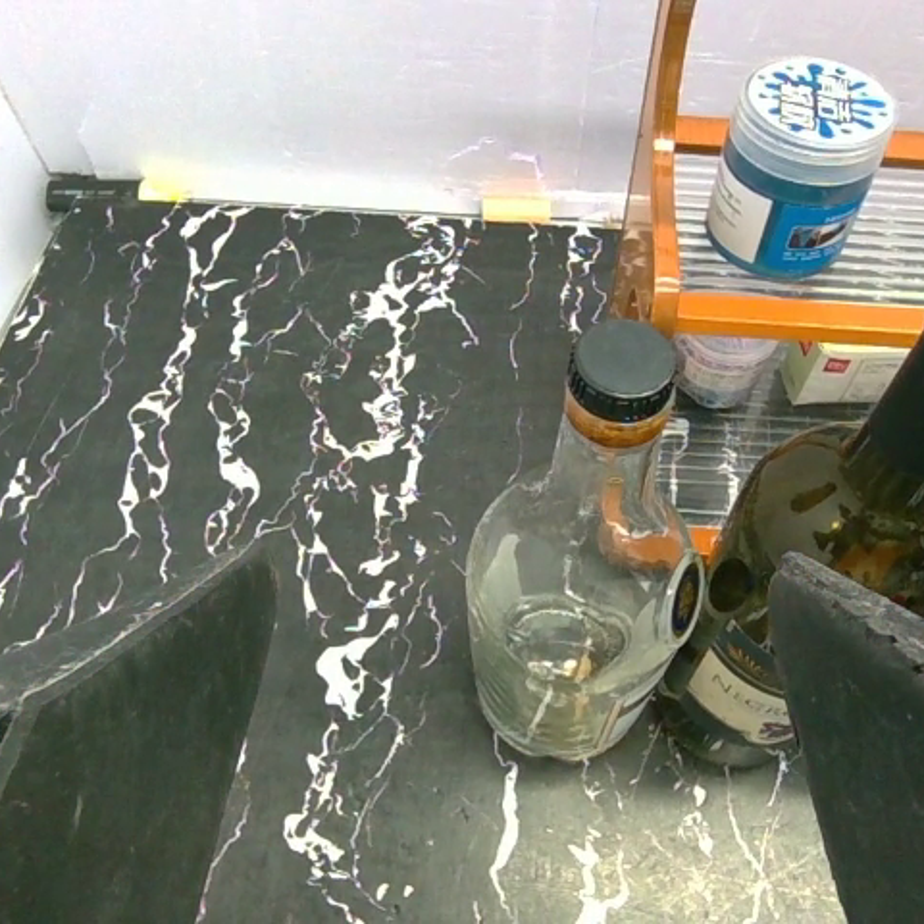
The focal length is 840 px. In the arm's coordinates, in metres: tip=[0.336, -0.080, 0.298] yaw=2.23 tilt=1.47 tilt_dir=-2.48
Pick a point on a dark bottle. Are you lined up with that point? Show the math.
Dark bottle: at (847, 499)
Going straight down, the gripper lands at: (494, 851)
Gap right in the image ~ 0.099 m
Gap up in the image ~ 0.061 m
Image right, in the arm's axes = (cos(yaw), sin(yaw)) = (cos(2.23), sin(2.23)) = (-0.612, 0.790)
Image up, in the arm's axes = (-sin(yaw), cos(yaw)) = (-0.790, -0.612)
Move = gap right * image right + gap up * image up = 0.099 * (-0.612, 0.790) + 0.061 * (-0.790, -0.612) = (-0.109, 0.041) m
Goal = tip + move = (0.336, -0.080) + (-0.109, 0.041) = (0.227, -0.039) m
Distance to move = sqrt((-0.109)**2 + 0.041**2) = 0.116 m
Lined up (within 0.02 m)? 0.116 >= 0.02, so no
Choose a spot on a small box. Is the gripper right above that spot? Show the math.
Small box: at (836, 374)
Going straight down, the gripper lands at: (494, 851)
Gap right in the image ~ 0.190 m
Gap up in the image ~ 0.246 m
Image right, in the arm's axes = (cos(yaw), sin(yaw)) = (cos(2.23), sin(2.23)) = (-0.612, 0.790)
Image up, in the arm's axes = (-sin(yaw), cos(yaw)) = (-0.790, -0.612)
Move = gap right * image right + gap up * image up = 0.190 * (-0.612, 0.790) + 0.246 * (-0.790, -0.612) = (-0.311, 0.000) m
Goal = tip + move = (0.336, -0.080) + (-0.311, 0.000) = (0.025, -0.080) m
Distance to move = sqrt((-0.311)**2 + 0.000**2) = 0.311 m
Lined up (within 0.02 m)? 0.311 >= 0.02, so no
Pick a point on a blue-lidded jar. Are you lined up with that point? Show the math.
Blue-lidded jar: at (813, 120)
Going straight down, the gripper lands at: (494, 851)
Gap right in the image ~ 0.116 m
Gap up in the image ~ 0.229 m
Image right, in the arm's axes = (cos(yaw), sin(yaw)) = (cos(2.23), sin(2.23)) = (-0.612, 0.790)
Image up, in the arm's axes = (-sin(yaw), cos(yaw)) = (-0.790, -0.612)
Move = gap right * image right + gap up * image up = 0.116 * (-0.612, 0.790) + 0.229 * (-0.790, -0.612) = (-0.252, -0.049) m
Goal = tip + move = (0.336, -0.080) + (-0.252, -0.049) = (0.084, -0.129) m
Distance to move = sqrt((-0.252)**2 + (-0.049)**2) = 0.257 m
Lined up (within 0.02 m)? 0.257 >= 0.02, so no
